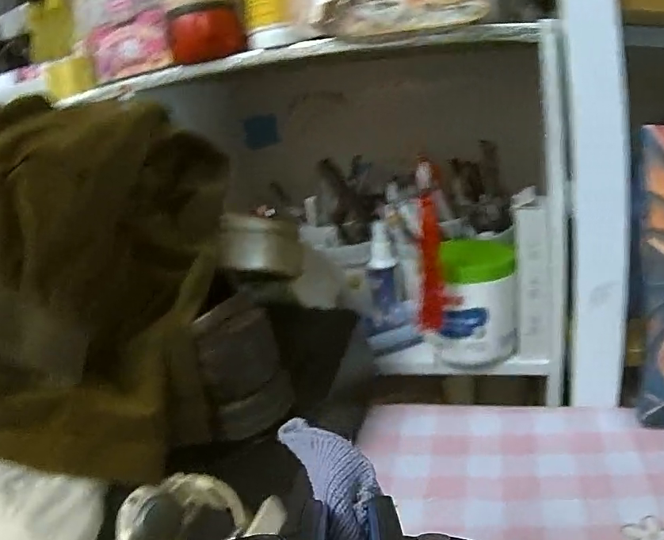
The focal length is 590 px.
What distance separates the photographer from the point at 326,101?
0.73 metres

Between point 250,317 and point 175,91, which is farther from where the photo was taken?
point 175,91

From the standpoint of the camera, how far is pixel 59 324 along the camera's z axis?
1.000ft

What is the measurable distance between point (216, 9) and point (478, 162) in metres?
0.34

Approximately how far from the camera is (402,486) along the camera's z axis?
14.97 inches

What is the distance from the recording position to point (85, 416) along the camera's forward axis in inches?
12.49

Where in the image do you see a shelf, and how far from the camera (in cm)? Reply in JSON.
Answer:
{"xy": [272, 53], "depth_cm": 50.1}

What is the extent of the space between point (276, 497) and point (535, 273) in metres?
0.31

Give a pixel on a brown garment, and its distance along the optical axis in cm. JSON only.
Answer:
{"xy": [51, 267], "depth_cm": 30.1}

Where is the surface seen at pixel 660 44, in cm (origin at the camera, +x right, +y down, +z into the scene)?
(29.5, -22.1, 45.9)

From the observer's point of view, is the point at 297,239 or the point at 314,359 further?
the point at 297,239

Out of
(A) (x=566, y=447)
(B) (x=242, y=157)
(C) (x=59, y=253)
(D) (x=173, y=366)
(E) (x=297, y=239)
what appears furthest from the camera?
(B) (x=242, y=157)

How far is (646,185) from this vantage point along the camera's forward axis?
1.286 ft

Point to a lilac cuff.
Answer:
(340, 481)

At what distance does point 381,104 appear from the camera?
70.4cm

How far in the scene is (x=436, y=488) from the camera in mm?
373

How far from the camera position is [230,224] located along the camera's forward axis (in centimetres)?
49.6

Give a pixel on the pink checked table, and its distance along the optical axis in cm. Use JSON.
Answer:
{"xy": [550, 481], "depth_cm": 36.0}

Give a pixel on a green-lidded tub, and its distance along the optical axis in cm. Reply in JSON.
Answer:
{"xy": [476, 307], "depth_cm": 50.7}

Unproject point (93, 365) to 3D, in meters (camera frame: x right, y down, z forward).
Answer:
(-0.145, 0.054, 0.337)

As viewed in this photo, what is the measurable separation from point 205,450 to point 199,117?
44.0cm

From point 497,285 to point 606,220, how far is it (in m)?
0.13
